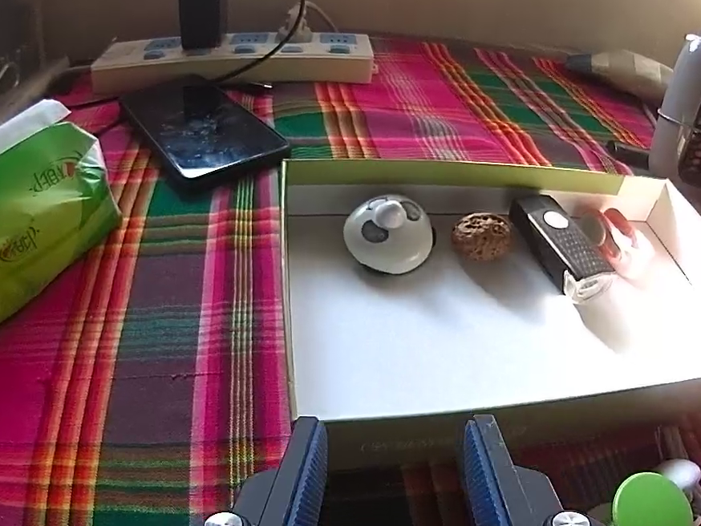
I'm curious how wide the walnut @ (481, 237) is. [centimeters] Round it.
Around 3 centimeters across.
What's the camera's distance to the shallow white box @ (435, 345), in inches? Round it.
Approximately 8 inches.
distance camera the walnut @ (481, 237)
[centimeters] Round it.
It's roughly 23 centimeters from the lens.
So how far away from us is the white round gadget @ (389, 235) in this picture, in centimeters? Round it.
Depth: 23 centimeters.
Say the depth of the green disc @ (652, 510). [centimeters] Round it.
Approximately 14 centimeters.
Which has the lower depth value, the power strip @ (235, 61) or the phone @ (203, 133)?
The phone, by the look of it.
